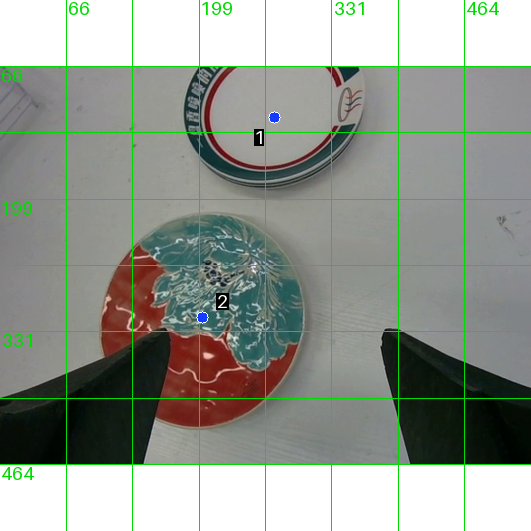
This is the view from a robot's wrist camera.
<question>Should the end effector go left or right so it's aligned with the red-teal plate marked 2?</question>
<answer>Left.</answer>
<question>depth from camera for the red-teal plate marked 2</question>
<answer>368 mm.</answer>
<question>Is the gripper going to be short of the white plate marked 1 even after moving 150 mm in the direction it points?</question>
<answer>Yes.</answer>
